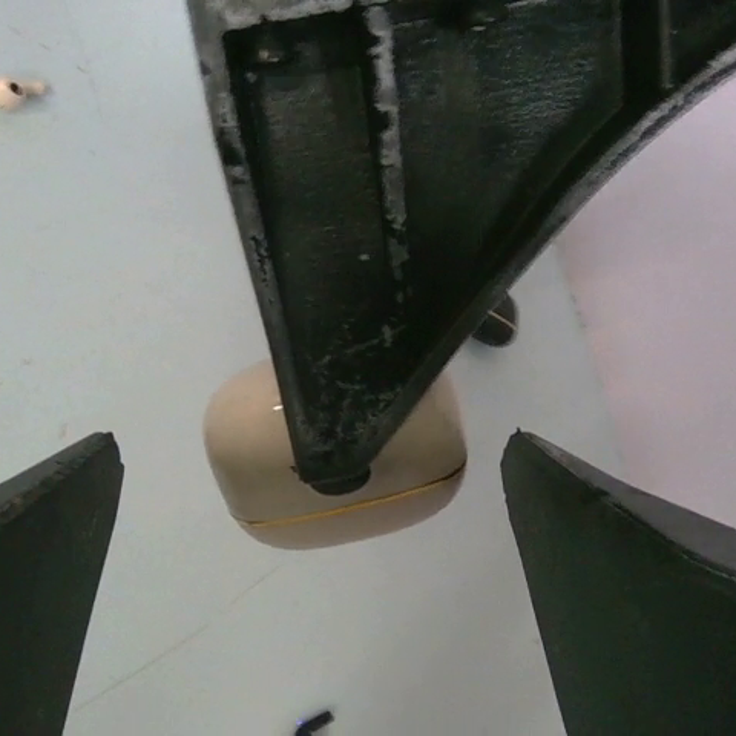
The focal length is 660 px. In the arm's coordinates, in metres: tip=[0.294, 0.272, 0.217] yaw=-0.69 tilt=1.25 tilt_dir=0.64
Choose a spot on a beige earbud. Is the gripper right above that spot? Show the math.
Beige earbud: pixel (8, 92)
Where the gripper would land: (58, 505)
Offset right in the image ≈ -0.051 m
Offset up in the image ≈ 0.192 m
Image right, in the arm's axes = (cos(yaw), sin(yaw)) = (cos(-0.69), sin(-0.69)) = (0.771, -0.637)
Image up, in the arm's axes = (-sin(yaw), cos(yaw)) = (0.637, 0.771)
Move = offset right × image right + offset up × image up = -0.051 × (0.771, -0.637) + 0.192 × (0.637, 0.771) = (0.083, 0.181) m
New position = tip + move = (0.294, 0.272) + (0.083, 0.181) = (0.377, 0.453) m
Length of the move = √(0.083² + 0.181²) = 0.199 m
Lined up (within 0.02 m)? 0.199 ≥ 0.02, so no
